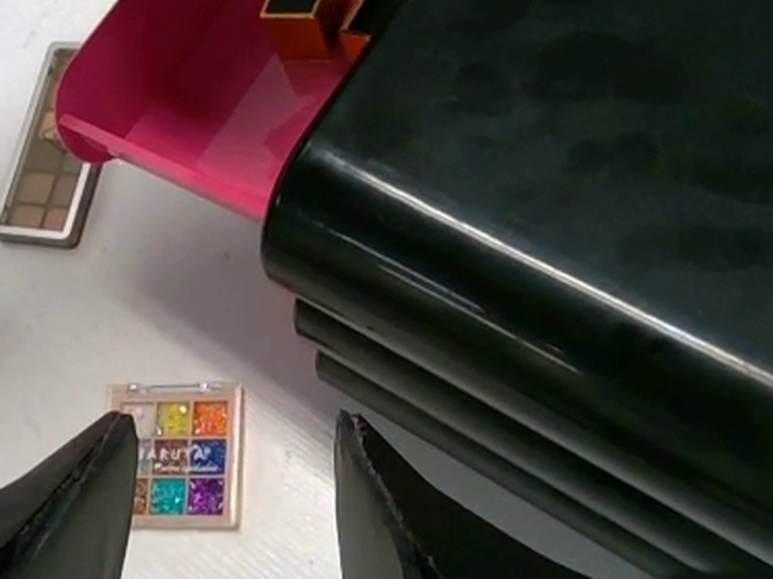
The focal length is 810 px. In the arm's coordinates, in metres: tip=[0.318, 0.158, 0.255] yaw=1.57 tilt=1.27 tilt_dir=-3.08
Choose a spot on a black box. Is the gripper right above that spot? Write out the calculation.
Black box: at (640, 147)
Going straight down, the gripper lands at: (357, 568)
Gap right in the image ≈ 0.095 m
Gap up in the image ≈ 0.086 m
Image right, in the arm's axes = (cos(yaw), sin(yaw)) = (cos(1.57), sin(1.57)) = (0.001, 1.000)
Image up, in the arm's axes = (-sin(yaw), cos(yaw)) = (-1.000, 0.001)
Move = gap right × image right + gap up × image up = 0.095 × (0.001, 1.000) + 0.086 × (-1.000, 0.001) = (-0.086, 0.095) m
Target = tip + move = (0.318, 0.158) + (-0.086, 0.095) = (0.232, 0.253) m
Length of the move = √((-0.086)² + 0.095²) = 0.128 m
Lined up (within 0.02 m)? 0.128 ≥ 0.02, so no
